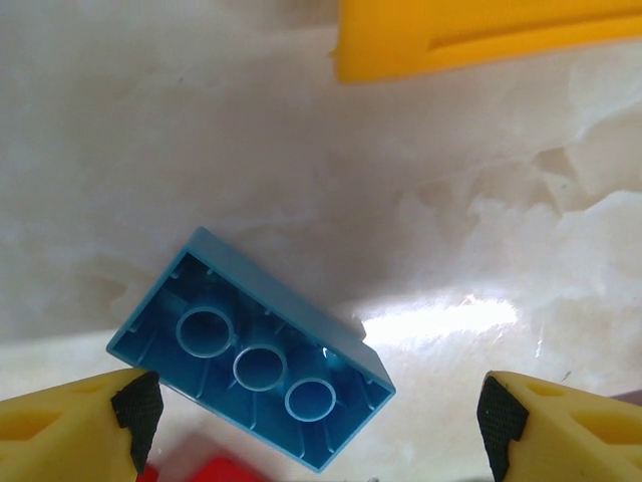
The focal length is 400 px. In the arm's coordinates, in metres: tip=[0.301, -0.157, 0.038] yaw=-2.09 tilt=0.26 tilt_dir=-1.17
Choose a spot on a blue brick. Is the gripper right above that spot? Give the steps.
Blue brick: at (228, 336)
Where the gripper would land: (313, 373)
Offset right in the image ≈ -0.020 m
Offset up in the image ≈ 0.011 m
Image right, in the arm's axes = (cos(yaw), sin(yaw)) = (cos(-2.09), sin(-2.09)) = (-0.496, -0.868)
Image up, in the arm's axes = (-sin(yaw), cos(yaw)) = (0.868, -0.496)
Move = offset right · image right + offset up · image up = -0.020 · (-0.496, -0.868) + 0.011 · (0.868, -0.496) = (0.019, 0.012) m
New position = tip + move = (0.301, -0.157) + (0.019, 0.012) = (0.320, -0.145) m
Length of the move = √(0.019² + 0.012²) = 0.022 m
Lined up (within 0.02 m)? 0.022 ≥ 0.02, so no
